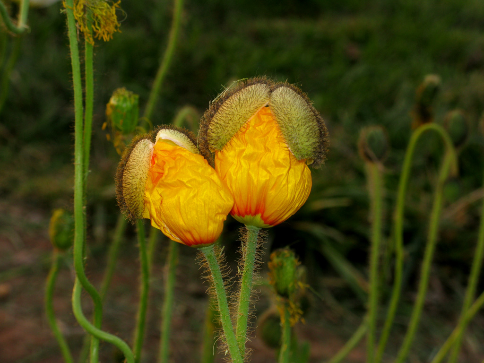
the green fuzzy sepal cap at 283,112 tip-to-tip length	2.5 cm
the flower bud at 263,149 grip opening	2.6 cm
